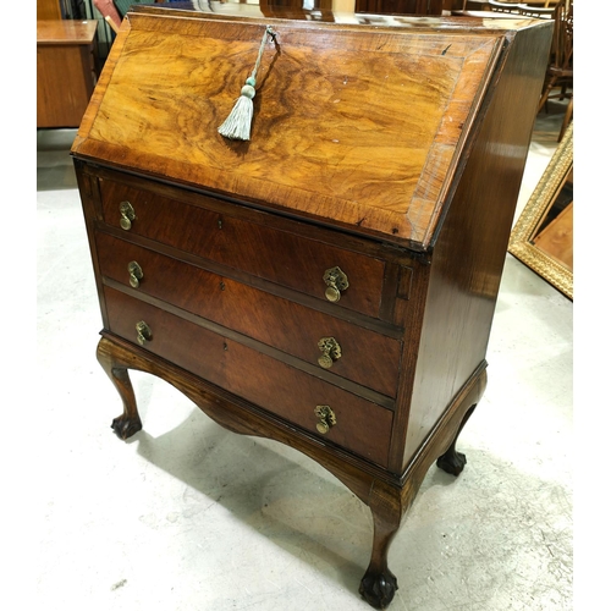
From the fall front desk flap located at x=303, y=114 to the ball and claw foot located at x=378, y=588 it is 3.0 ft.
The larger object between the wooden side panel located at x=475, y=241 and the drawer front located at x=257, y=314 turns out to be the wooden side panel.
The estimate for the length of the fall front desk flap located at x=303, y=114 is 2.1 ft.
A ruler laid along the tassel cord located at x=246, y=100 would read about 0.7 ft.
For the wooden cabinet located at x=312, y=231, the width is 2.5 ft.
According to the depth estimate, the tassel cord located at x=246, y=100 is 5.0 ft from the camera.
